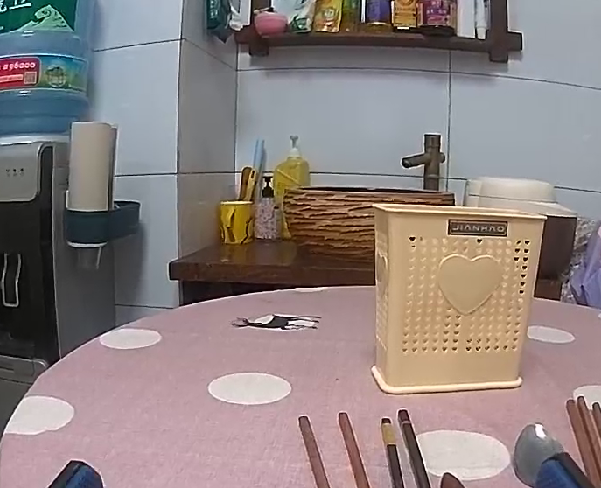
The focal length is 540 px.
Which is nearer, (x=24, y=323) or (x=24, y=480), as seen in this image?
(x=24, y=480)

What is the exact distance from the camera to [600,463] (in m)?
0.296

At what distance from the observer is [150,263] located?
116.7 cm

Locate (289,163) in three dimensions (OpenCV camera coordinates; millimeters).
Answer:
(-31, -215, 1418)

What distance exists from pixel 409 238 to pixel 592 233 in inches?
31.70

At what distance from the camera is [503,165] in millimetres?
1389

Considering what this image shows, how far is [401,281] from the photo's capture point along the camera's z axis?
42.0 centimetres

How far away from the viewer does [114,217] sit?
0.980 meters

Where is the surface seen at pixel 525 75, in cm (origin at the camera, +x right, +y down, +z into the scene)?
(61.1, -48.0, 134.5)

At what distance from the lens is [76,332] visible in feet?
3.346

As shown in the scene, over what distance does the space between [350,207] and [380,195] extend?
6.3cm

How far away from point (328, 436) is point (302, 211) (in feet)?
2.539

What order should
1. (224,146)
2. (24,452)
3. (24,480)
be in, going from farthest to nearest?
1. (224,146)
2. (24,452)
3. (24,480)

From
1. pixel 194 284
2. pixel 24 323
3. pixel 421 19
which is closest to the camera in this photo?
pixel 24 323

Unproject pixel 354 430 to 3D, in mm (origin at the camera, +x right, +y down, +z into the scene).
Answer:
(39, 134, 370)

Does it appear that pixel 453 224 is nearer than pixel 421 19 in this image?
Yes

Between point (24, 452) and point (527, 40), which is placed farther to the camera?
point (527, 40)

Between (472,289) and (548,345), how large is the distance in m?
0.214

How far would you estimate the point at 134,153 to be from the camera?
1140 millimetres

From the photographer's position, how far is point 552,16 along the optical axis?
130.5 centimetres

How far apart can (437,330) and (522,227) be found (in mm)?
111

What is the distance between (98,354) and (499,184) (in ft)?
2.467

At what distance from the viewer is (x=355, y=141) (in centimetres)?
144.9
